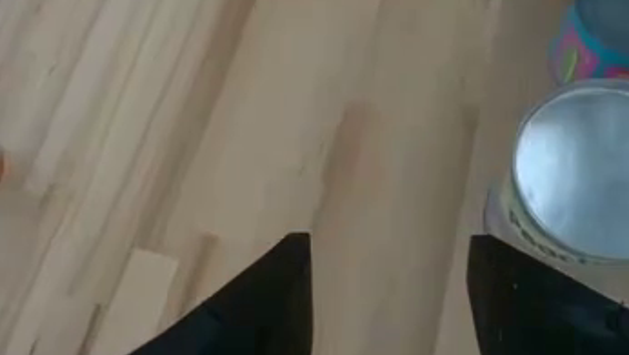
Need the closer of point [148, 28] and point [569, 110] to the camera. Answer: Looks like point [569, 110].
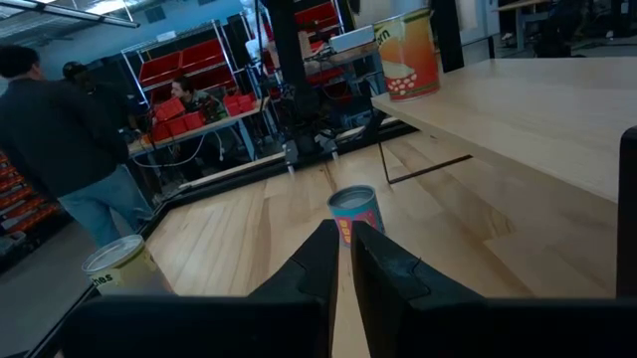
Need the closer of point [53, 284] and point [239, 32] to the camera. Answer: Looks like point [53, 284].
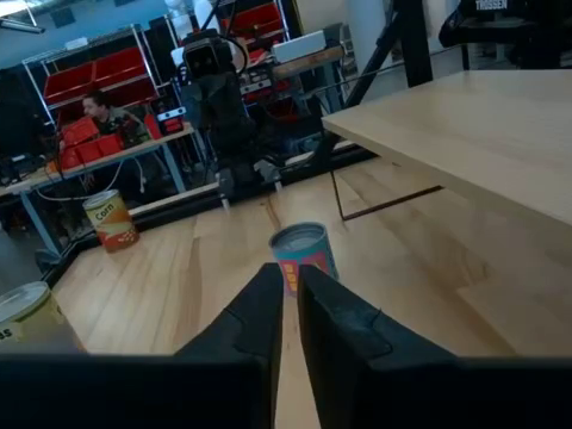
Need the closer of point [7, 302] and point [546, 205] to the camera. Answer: Looks like point [546, 205].
